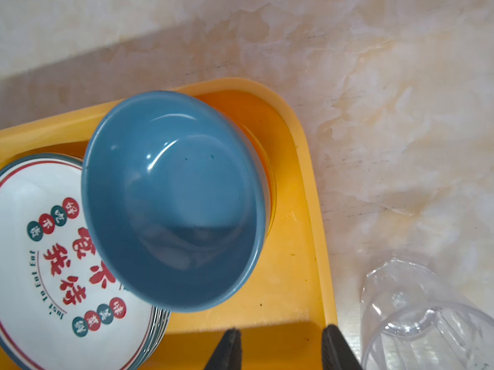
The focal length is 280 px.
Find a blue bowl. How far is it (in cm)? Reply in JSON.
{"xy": [174, 201], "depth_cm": 19.1}
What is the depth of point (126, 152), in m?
0.170
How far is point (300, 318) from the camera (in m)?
0.250
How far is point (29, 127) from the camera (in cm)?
20.2
